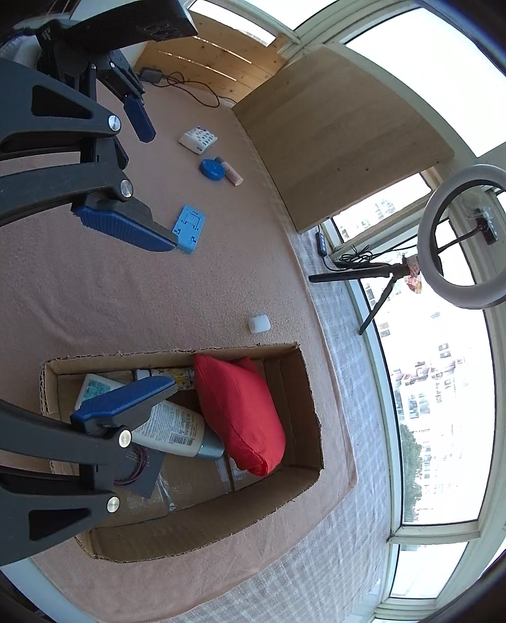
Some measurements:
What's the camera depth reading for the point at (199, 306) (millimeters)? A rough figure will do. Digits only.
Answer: 280
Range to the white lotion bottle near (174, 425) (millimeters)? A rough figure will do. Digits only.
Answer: 183
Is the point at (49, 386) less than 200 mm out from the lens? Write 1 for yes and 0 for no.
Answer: 1
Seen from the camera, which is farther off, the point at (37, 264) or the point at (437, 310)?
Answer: point at (437, 310)
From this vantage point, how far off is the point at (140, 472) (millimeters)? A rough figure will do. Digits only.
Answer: 166
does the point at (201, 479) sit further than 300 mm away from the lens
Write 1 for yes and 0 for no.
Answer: 0
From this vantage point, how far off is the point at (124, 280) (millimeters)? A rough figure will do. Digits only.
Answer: 236
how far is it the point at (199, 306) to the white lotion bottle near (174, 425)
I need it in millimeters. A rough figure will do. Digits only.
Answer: 142
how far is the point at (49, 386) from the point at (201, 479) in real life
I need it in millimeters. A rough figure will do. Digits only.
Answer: 172
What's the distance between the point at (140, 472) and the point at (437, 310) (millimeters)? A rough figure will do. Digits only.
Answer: 608
